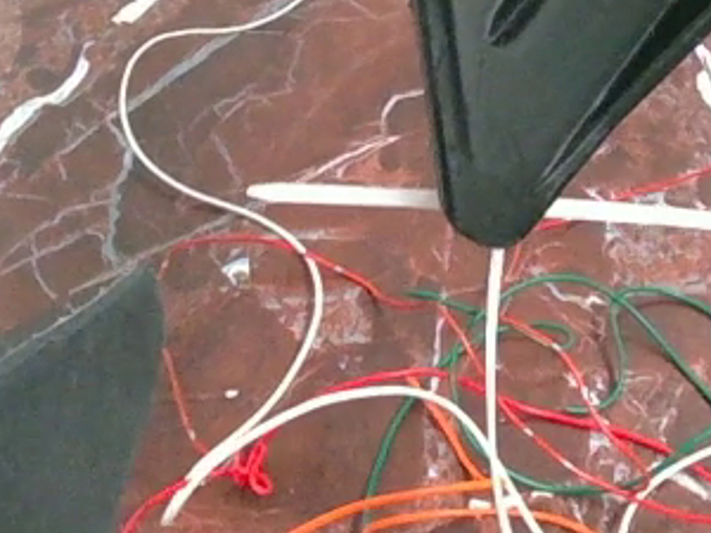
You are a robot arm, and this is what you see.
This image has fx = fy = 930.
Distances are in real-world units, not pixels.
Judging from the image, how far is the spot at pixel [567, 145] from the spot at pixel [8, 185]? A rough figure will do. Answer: 274 mm or so.
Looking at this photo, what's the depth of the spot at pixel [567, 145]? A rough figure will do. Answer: I'd say 143 mm.
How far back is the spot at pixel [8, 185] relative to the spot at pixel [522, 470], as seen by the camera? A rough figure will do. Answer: Depth difference is 88 mm.
